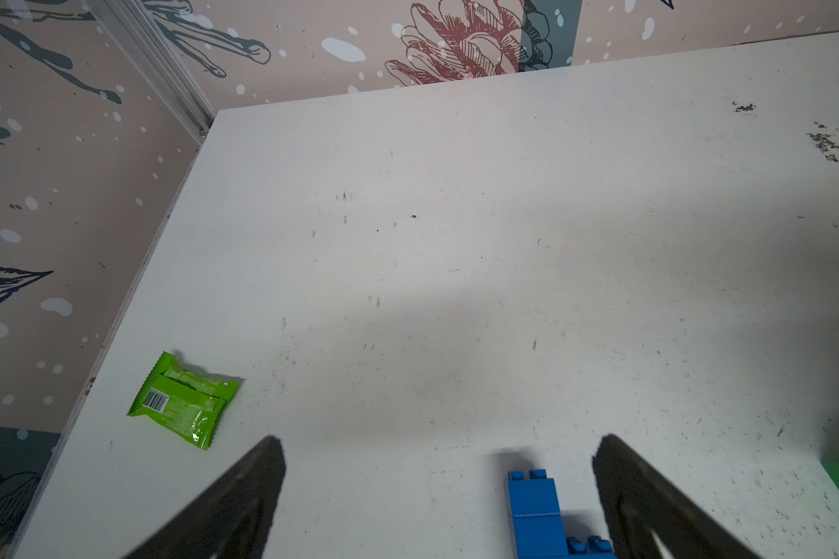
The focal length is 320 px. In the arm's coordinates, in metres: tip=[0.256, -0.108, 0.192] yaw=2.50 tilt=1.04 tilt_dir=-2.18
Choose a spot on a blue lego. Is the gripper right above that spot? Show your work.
Blue lego: at (537, 526)
Where the gripper would land: (450, 473)
Error right in the image ≈ 0.056 m
Error up in the image ≈ -0.028 m
Image right, in the arm's axes = (cos(yaw), sin(yaw)) = (cos(2.50), sin(2.50)) = (-0.801, 0.598)
Image up, in the arm's axes = (-sin(yaw), cos(yaw)) = (-0.598, -0.801)
Move = error right * image right + error up * image up = 0.056 * (-0.801, 0.598) + (-0.028) * (-0.598, -0.801) = (-0.028, 0.056) m
New position = tip + move = (0.256, -0.108) + (-0.028, 0.056) = (0.228, -0.052) m
Length of the move = sqrt((-0.028)^2 + 0.056^2) = 0.063 m
Lined up (within 0.02 m)? 0.063 >= 0.02, so no
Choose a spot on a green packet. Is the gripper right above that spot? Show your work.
Green packet: at (180, 397)
Where the gripper would land: (450, 473)
Error right in the image ≈ -0.237 m
Error up in the image ≈ 0.055 m
Image right, in the arm's axes = (cos(yaw), sin(yaw)) = (cos(2.50), sin(2.50)) = (-0.801, 0.598)
Image up, in the arm's axes = (-sin(yaw), cos(yaw)) = (-0.598, -0.801)
Move = error right * image right + error up * image up = -0.237 * (-0.801, 0.598) + 0.055 * (-0.598, -0.801) = (0.157, -0.186) m
New position = tip + move = (0.256, -0.108) + (0.157, -0.186) = (0.413, -0.294) m
Length of the move = sqrt(0.157^2 + (-0.186)^2) = 0.243 m
Lined up (within 0.02 m)? 0.243 >= 0.02, so no
